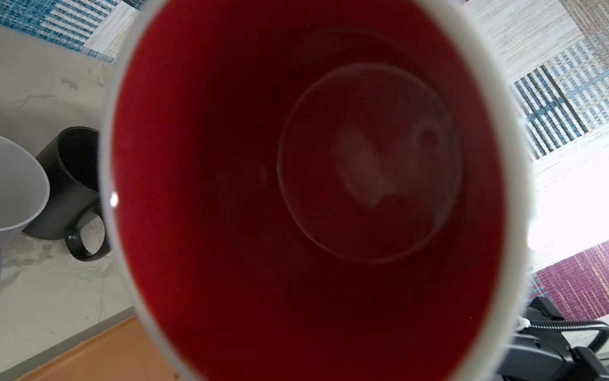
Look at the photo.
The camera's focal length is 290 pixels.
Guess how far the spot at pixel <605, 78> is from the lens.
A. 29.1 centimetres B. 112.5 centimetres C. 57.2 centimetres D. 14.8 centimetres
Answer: C. 57.2 centimetres
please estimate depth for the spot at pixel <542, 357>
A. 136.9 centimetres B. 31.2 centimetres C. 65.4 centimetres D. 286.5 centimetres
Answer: B. 31.2 centimetres
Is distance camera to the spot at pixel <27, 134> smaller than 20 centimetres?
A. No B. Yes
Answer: A. No
